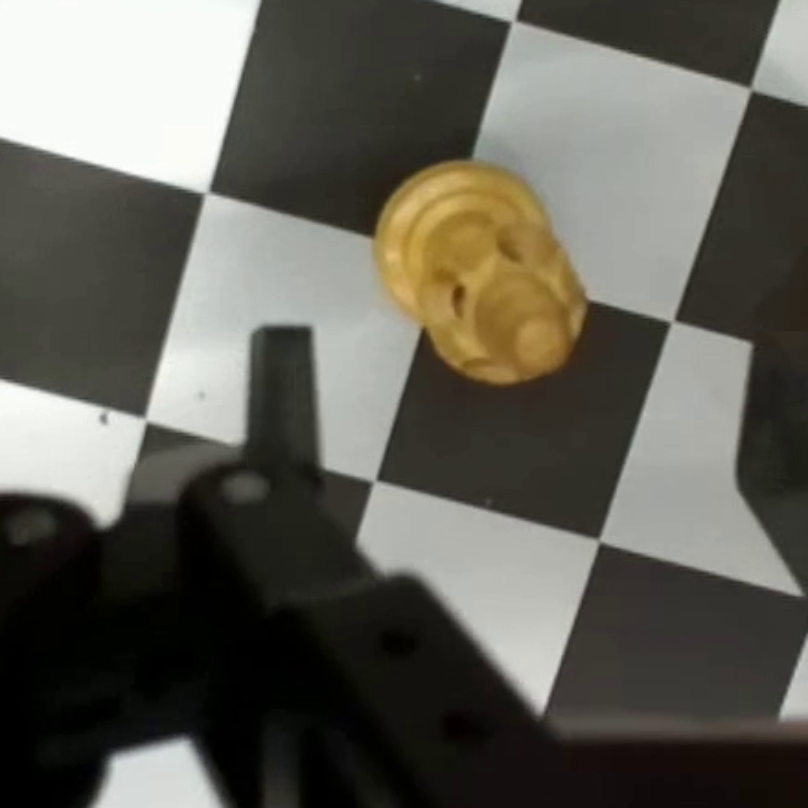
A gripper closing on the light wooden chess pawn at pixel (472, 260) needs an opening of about 2.2 centimeters.
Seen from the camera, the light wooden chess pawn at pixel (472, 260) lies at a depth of 18.0 centimeters.
